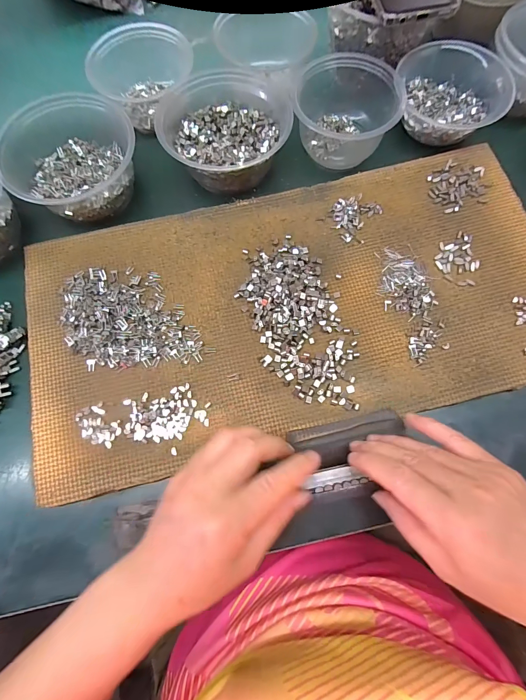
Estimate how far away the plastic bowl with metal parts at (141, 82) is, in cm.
37.9
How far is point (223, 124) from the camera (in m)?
0.33
